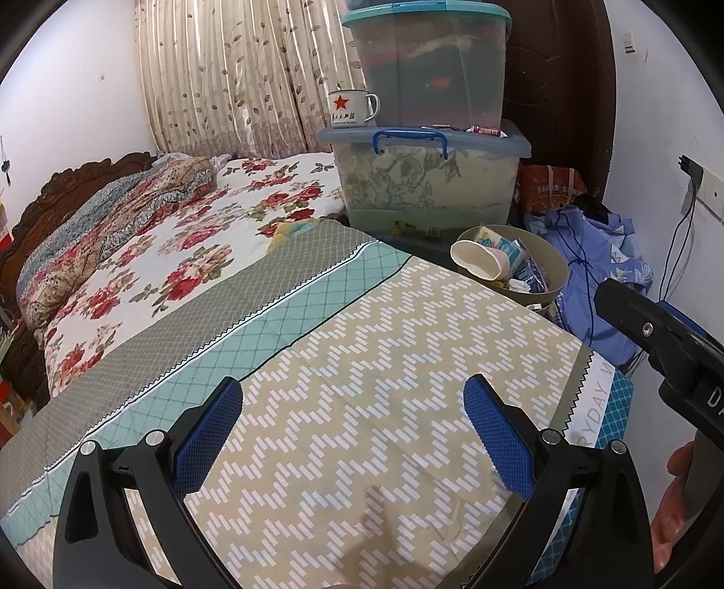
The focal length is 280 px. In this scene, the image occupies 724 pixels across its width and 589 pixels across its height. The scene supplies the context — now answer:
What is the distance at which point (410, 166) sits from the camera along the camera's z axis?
0.523m

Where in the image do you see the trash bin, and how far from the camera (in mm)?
(559,267), 410 mm

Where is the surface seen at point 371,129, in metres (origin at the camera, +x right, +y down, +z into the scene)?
(0.033, -0.353, 0.480)

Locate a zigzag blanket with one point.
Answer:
[362,408]

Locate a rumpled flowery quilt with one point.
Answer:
[104, 227]

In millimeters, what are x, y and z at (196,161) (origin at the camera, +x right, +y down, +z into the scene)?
(-869, -787, 1197)

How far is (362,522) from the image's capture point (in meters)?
0.166

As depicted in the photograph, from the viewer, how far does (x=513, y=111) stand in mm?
908

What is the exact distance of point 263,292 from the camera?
418 mm

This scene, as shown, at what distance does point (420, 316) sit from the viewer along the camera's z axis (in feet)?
1.089

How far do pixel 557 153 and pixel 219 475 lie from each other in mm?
1510

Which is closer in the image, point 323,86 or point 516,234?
point 516,234

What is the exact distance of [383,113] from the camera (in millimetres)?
525

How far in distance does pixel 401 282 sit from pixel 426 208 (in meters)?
0.277

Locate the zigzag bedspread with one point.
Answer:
(385, 363)

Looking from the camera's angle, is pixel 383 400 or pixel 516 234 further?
pixel 516 234

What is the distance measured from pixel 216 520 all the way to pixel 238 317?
272mm

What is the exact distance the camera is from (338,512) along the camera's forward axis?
17.4 cm

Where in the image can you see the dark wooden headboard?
(59, 200)

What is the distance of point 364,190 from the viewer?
618mm

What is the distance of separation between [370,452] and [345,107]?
2.029ft

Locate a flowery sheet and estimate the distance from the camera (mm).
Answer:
[150, 272], 707 mm

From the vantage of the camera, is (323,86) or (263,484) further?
(323,86)
